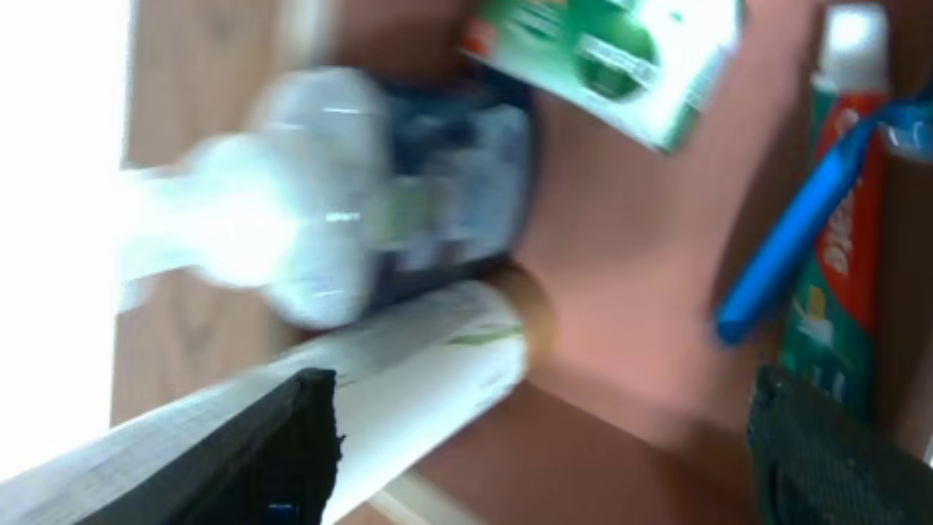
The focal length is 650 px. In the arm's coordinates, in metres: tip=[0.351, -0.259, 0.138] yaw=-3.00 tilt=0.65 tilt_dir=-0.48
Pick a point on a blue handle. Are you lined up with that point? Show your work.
Blue handle: at (776, 259)
Spot straight below the gripper: (752, 236)
Error right in the picture ≈ 0.010 m
Error up in the picture ≈ -0.005 m
Picture right, in the arm's axes = (cos(yaw), sin(yaw)) = (cos(-3.00), sin(-3.00)) = (-0.990, -0.141)
Picture up, in the arm's axes = (-sin(yaw), cos(yaw)) = (0.141, -0.990)
Move = error right × picture right + error up × picture up = 0.010 × (-0.990, -0.141) + (-0.005) × (0.141, -0.990) = (-0.011, 0.004) m
Goal = tip + move = (0.351, -0.259) + (-0.011, 0.004) = (0.340, -0.255) m
Distance to move = √((-0.011)² + 0.004²) = 0.012 m
Lined up (within 0.02 m)? 0.012 < 0.02, so yes
